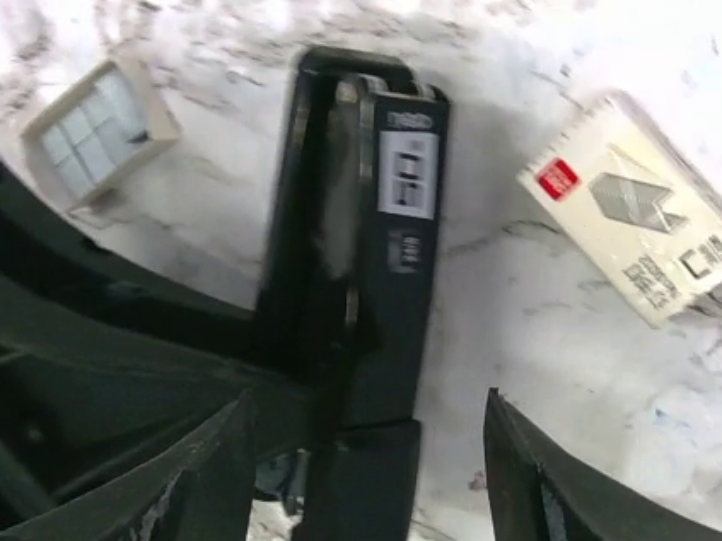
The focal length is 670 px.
Does the small grey box at pixel (101, 128) surpass 2 centimetres in width?

yes

How far is the red label at pixel (558, 180) from where the picture was taken (cm)? Digits only.

17.1

Tell me which of the stapler at pixel (374, 256) and the small grey box at pixel (101, 128) sits nearer to the lens.

stapler

